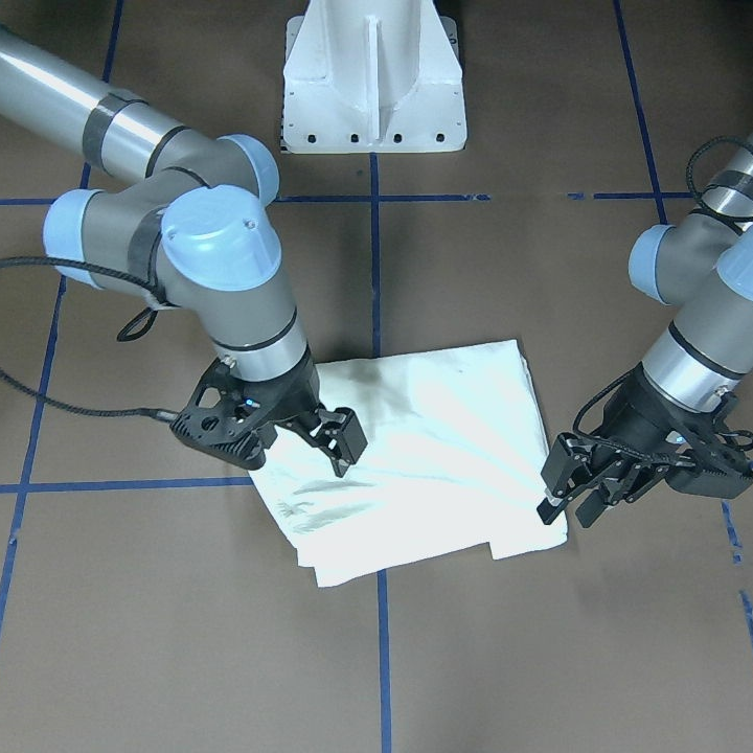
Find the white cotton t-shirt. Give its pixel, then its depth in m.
(456, 439), 0.823 m
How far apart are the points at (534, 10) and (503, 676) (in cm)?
100.8
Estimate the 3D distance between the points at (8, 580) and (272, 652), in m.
0.29
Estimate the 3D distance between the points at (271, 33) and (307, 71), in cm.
13.1
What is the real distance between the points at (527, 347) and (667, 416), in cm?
32.6
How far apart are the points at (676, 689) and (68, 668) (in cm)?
62.4
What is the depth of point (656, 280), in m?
0.74
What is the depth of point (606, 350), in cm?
91.9
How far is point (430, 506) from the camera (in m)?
0.80
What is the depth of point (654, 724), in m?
0.73
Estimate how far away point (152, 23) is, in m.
1.12
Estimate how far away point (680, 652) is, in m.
0.77
